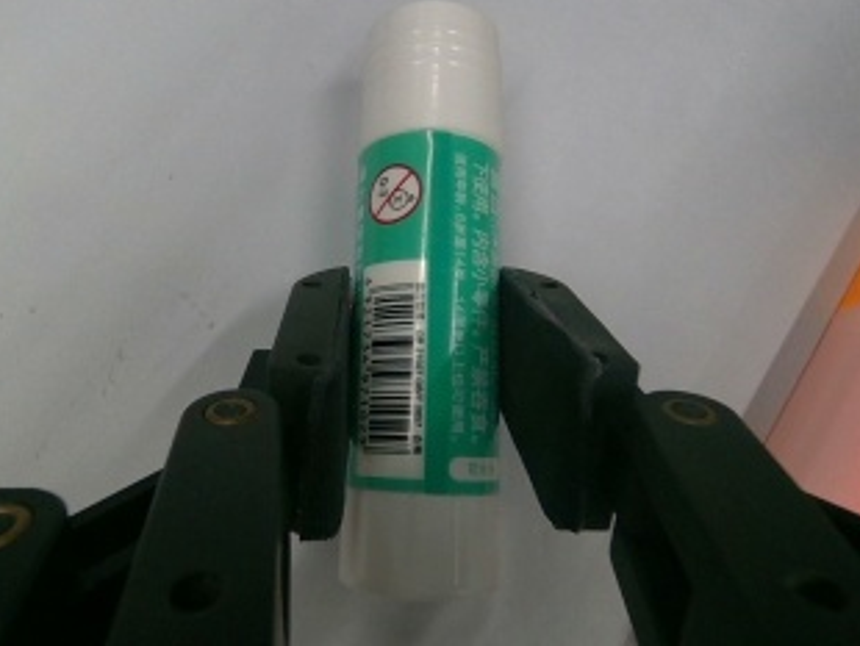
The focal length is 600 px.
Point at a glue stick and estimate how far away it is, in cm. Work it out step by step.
Location: (420, 503)
Edge pixels: (355, 299), (493, 299)
Apparent size = 493 − 355 = 138 px
Real size ≈ 2.0 cm
Depth = focal length × real size / apparent size = 600 × 2.0 / 138 = 8.7 cm
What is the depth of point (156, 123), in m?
0.12
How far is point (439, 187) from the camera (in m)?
0.09
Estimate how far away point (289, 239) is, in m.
0.12
